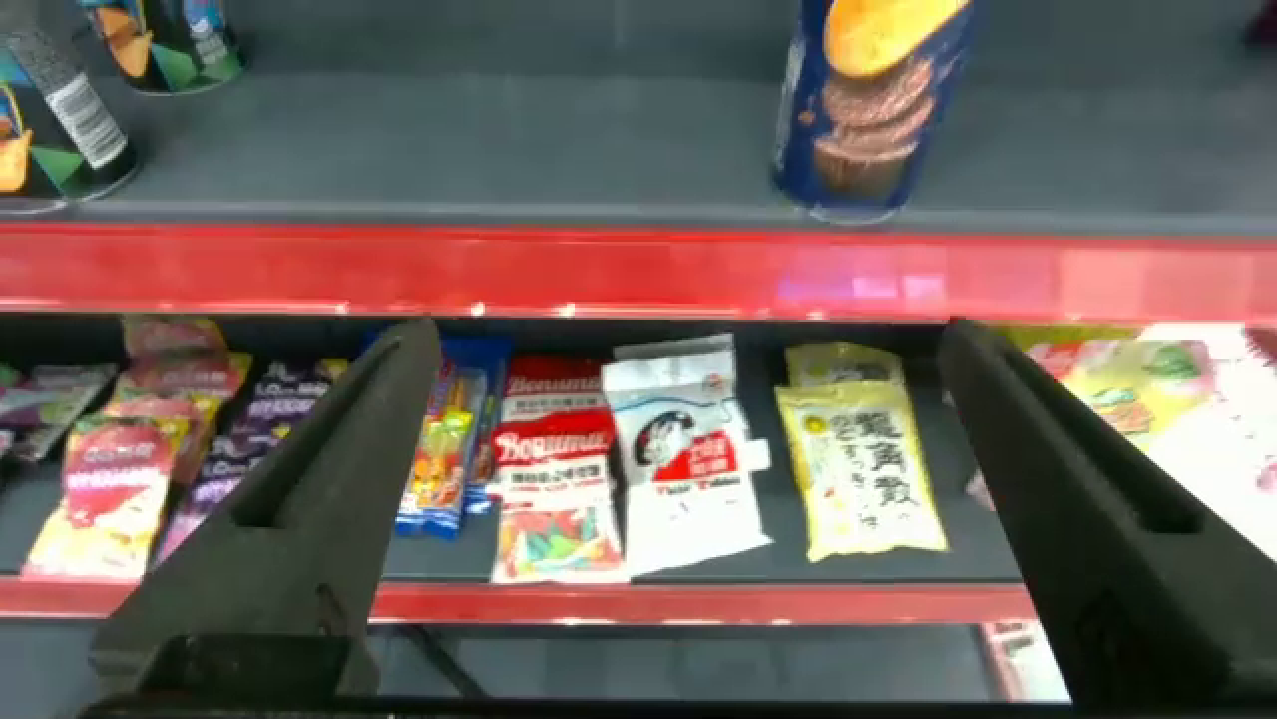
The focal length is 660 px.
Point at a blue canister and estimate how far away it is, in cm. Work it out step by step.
Position in the image: (866, 100)
Endpoints: (783, 92), (939, 116)
Apparent span = sqrt((939 - 783)^2 + (116 - 92)^2) = 158 px
Real span ≈ 6.1 cm
Distance = focal length * real span / apparent span = 660 * 6.1 / 158 = 25.5 cm
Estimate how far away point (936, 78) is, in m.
0.24
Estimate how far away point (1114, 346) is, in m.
0.56
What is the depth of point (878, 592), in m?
0.61
